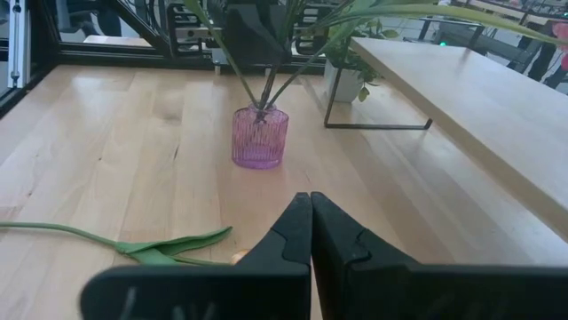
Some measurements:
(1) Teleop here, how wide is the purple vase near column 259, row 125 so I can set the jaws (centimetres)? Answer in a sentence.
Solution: The estimated width of the purple vase near column 259, row 125 is 5.9 centimetres.
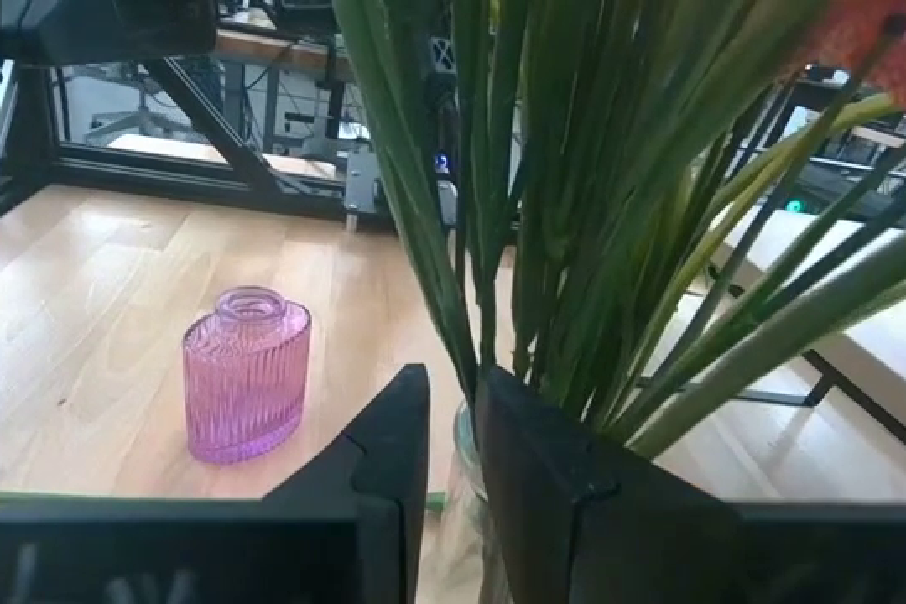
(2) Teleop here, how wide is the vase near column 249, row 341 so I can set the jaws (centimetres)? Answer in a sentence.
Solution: The estimated width of the vase near column 249, row 341 is 6.0 centimetres.
